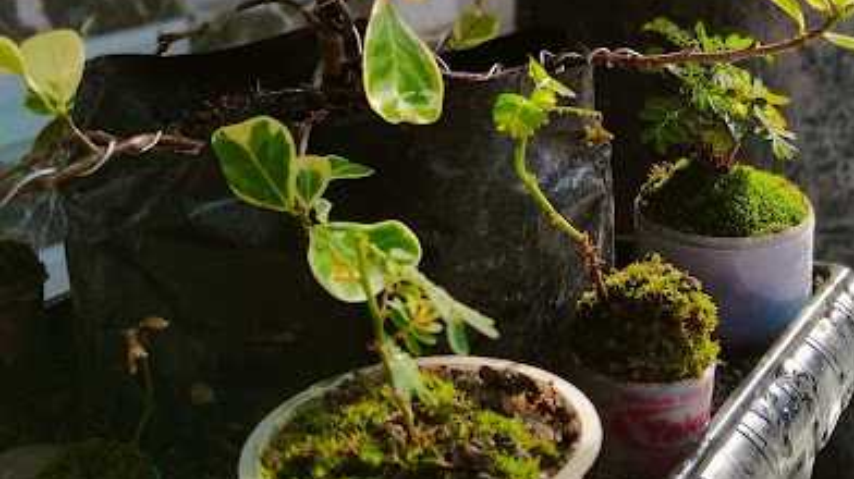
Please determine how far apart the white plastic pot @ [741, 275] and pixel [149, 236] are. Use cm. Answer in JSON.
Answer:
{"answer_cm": 17}
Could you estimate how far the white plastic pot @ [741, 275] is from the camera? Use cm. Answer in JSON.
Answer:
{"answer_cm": 58}
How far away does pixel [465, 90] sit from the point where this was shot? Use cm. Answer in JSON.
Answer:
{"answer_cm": 51}
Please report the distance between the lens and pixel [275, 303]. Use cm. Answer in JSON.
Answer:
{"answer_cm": 50}
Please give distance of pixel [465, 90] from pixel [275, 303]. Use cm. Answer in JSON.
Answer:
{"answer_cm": 7}
